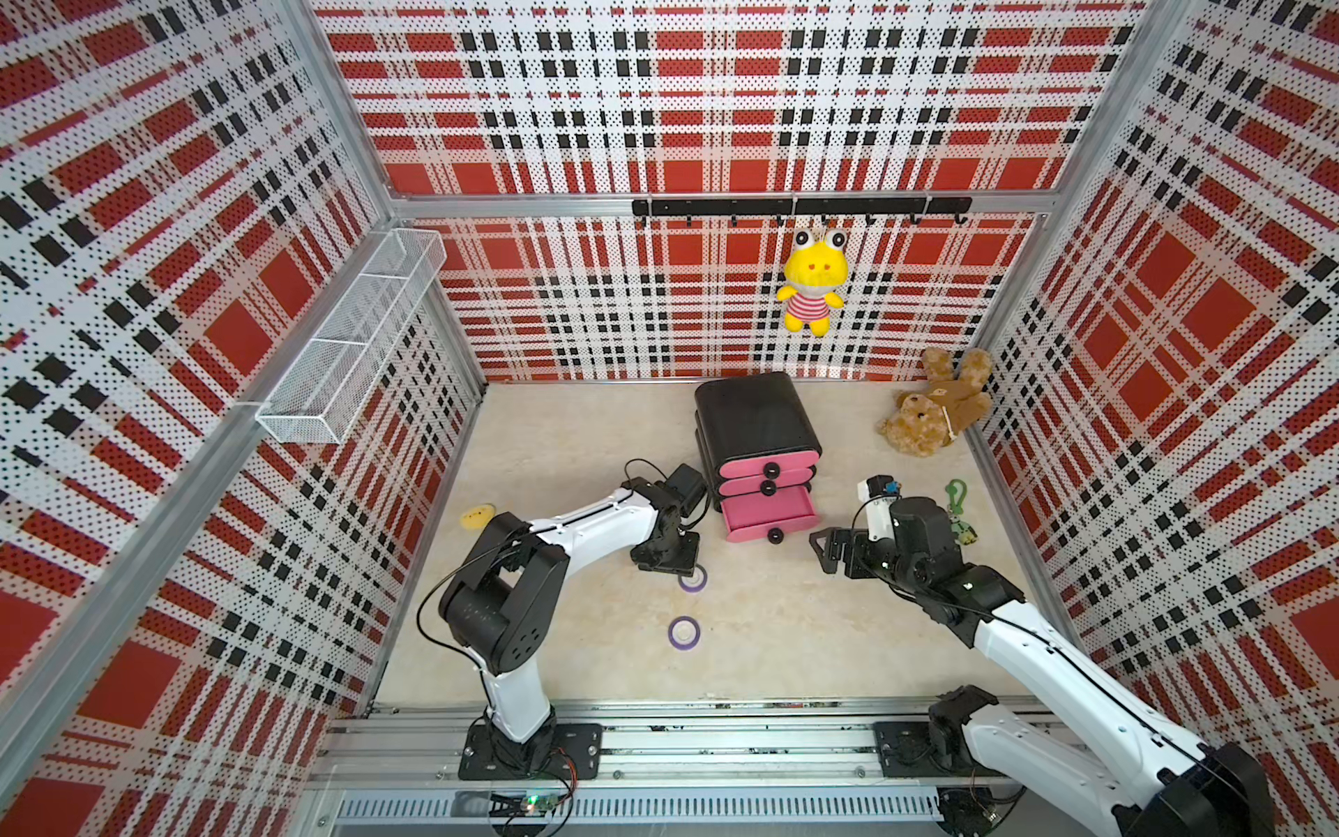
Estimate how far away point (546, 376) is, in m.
1.25
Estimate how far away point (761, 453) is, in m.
0.88
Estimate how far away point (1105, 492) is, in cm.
84.4
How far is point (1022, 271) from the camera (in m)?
1.01
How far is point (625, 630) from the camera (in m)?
0.87
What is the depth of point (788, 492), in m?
0.96
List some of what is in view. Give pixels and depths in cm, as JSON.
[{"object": "black pink drawer cabinet", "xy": [759, 441], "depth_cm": 92.4}, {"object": "purple tape roll", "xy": [684, 631], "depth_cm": 86.6}, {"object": "brown teddy bear", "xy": [920, 423], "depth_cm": 104.5}, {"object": "green keychain toy", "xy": [957, 487], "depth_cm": 104.9}, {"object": "yellow frog plush toy", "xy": [814, 273], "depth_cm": 93.6}]
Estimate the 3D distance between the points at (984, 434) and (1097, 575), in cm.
41.1
